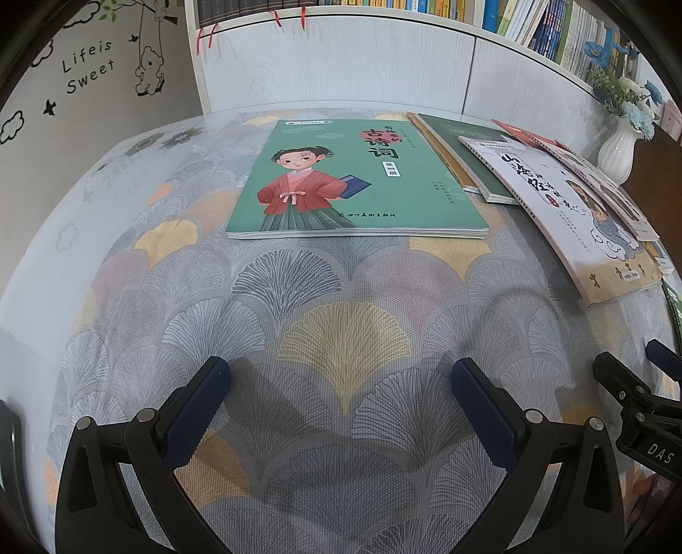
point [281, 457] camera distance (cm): 8.5
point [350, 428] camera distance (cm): 9.3
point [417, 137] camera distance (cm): 24.6
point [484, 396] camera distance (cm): 7.5
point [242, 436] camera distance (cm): 8.9
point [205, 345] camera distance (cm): 11.2
